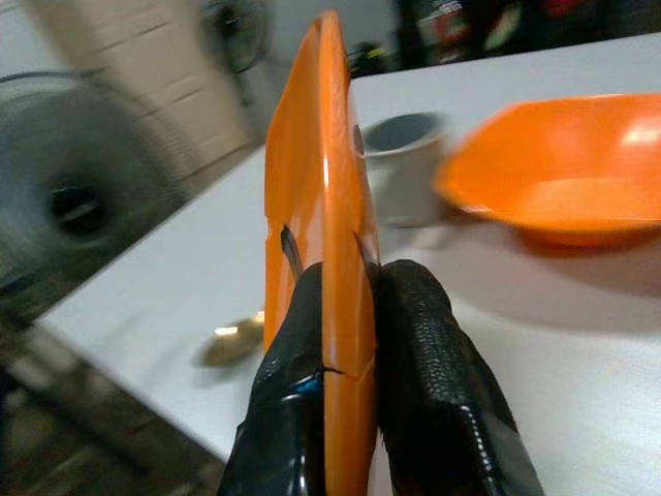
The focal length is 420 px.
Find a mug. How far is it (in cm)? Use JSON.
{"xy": [398, 183], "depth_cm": 34.3}
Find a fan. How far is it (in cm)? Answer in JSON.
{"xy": [122, 147], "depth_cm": 78.0}
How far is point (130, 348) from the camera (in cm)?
38.1
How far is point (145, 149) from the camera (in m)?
0.791
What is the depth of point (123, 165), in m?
0.785
